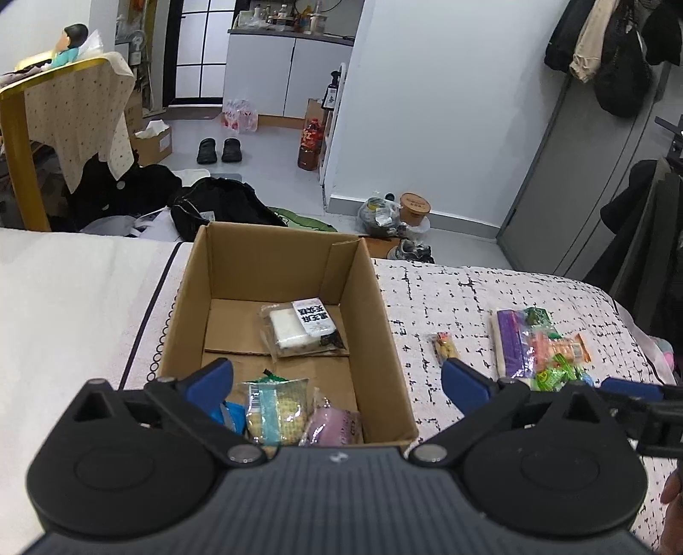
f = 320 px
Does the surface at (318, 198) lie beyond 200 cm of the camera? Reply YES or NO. NO
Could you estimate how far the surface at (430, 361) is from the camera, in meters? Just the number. 0.338
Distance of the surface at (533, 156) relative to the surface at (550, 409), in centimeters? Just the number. 160.4
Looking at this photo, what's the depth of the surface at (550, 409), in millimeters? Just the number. 68
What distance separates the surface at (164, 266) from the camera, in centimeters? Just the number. 35.9
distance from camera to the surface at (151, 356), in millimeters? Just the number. 274
